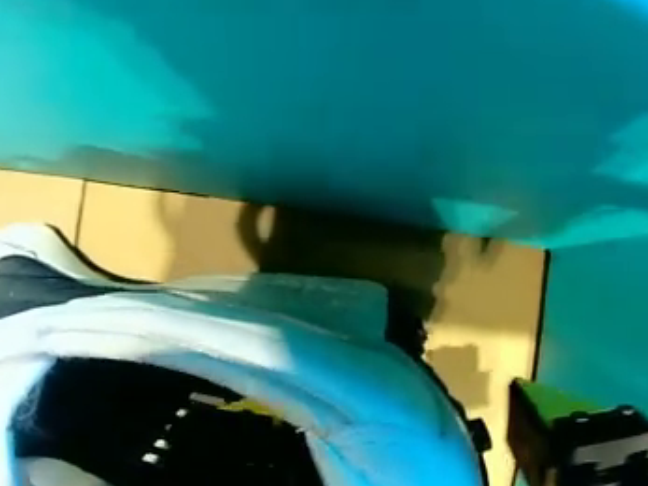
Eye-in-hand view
### How far from the camera would you say pixel (445, 185) is?
(a) 90 millimeters (b) 52 millimeters
(a) 90 millimeters

### Pixel (366, 174) further away than pixel (422, 225)?
(a) No (b) Yes
(a) No

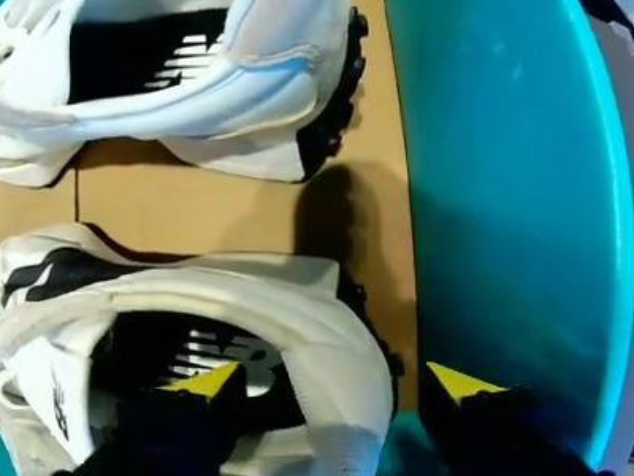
### How far from the camera would you say pixel (338, 240) is?
(a) 294 millimeters (b) 182 millimeters (c) 112 millimeters
(b) 182 millimeters

### Pixel (561, 67) further away than pixel (230, 200)?
(a) No (b) Yes
(a) No

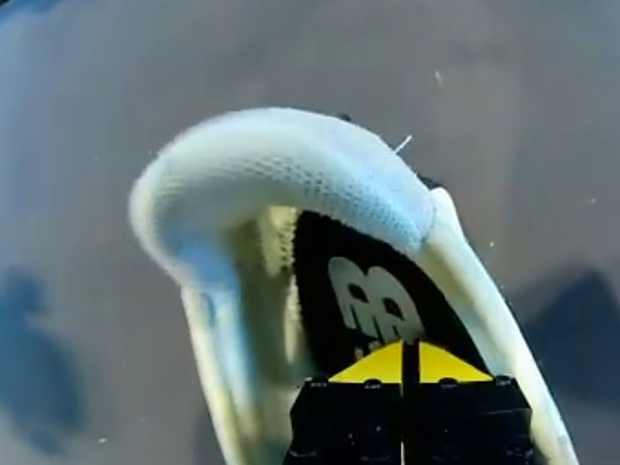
### How far from the camera would you say pixel (602, 374) is?
(a) 134 millimeters (b) 84 millimeters
(a) 134 millimeters

